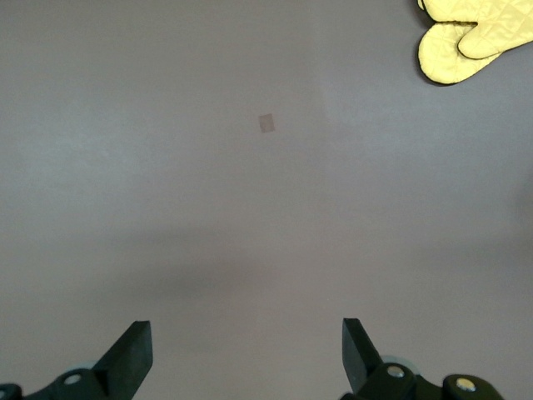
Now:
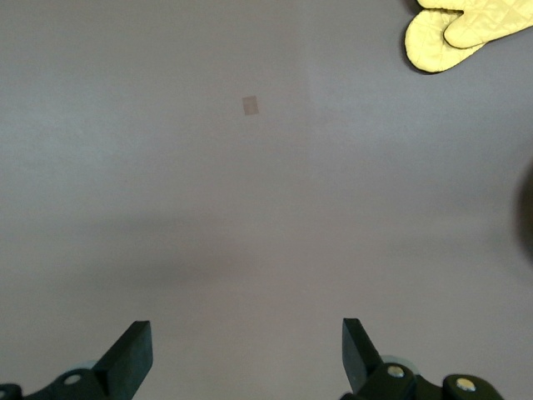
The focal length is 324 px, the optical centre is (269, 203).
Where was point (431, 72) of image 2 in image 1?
[447, 84]
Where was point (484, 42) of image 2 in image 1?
[500, 52]
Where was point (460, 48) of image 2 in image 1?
[475, 59]
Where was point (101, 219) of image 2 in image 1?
[125, 236]
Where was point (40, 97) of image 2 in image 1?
[69, 123]
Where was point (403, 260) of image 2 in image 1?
[425, 273]
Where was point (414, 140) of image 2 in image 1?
[431, 152]
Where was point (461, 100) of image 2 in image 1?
[479, 110]
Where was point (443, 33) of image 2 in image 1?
[457, 45]
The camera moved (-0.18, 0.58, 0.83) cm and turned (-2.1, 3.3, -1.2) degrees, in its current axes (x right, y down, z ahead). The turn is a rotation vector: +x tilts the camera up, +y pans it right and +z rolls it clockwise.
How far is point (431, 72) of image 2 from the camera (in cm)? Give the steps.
Same point in image 1: (447, 84)
Lens distortion: small
Corrected for the turn = (447, 84) rotated by (2.1, -3.3, 1.2) degrees = (428, 78)
Parallax in y = 78 - 72 = 6 px, too small to triangulate
Depth by eye ~ 53.2 cm
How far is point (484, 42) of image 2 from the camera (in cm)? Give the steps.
Same point in image 1: (500, 52)
Lens distortion: small
Corrected for the turn = (500, 52) rotated by (2.1, -3.3, 1.2) degrees = (480, 48)
Parallax in y = 48 - 42 = 6 px, too small to triangulate
Depth by eye ~ 51.5 cm
